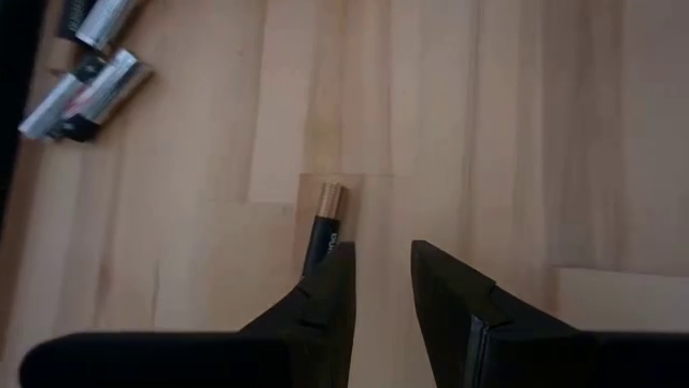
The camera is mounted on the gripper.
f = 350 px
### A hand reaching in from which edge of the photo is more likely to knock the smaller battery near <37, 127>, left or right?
left

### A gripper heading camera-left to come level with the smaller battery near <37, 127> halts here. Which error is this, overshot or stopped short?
stopped short

